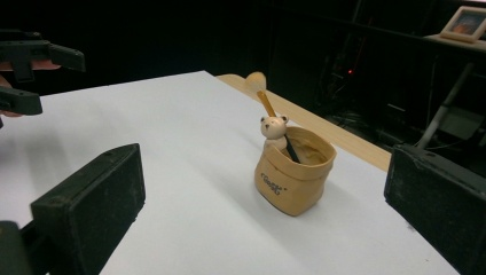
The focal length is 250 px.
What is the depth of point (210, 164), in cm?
35.0
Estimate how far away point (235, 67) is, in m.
1.479
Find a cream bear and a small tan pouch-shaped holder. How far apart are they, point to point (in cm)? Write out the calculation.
Cream bear: pixel (272, 127), depth ≈ 25.9 cm
Small tan pouch-shaped holder: pixel (289, 180), depth ≈ 25.9 cm
Offset across the image ≈ 5.8 cm
Depth offset = 25.9 - 25.9 = 0.0 cm
Straight-line distance = √(offset across the image² + depth offset²) = √(5.8² + 0.0²) = 5.8 cm
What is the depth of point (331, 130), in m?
0.507
